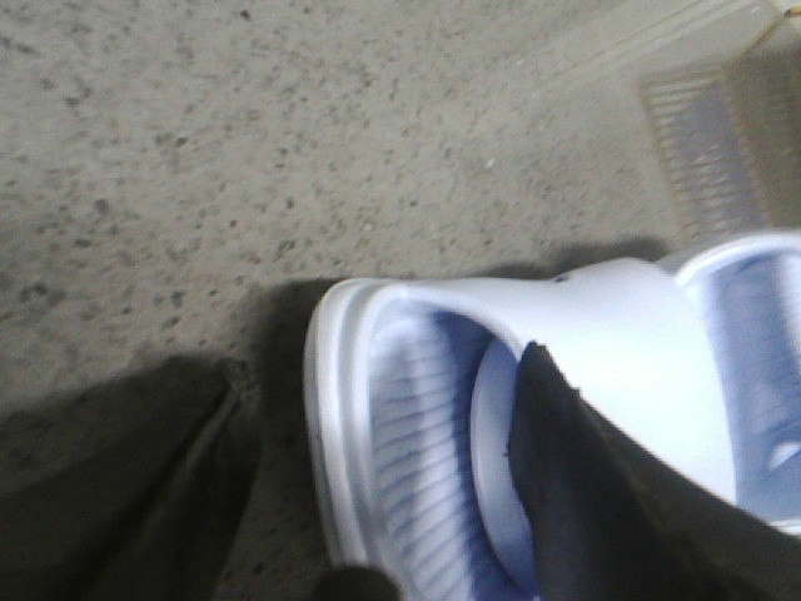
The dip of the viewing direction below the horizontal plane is 42°.
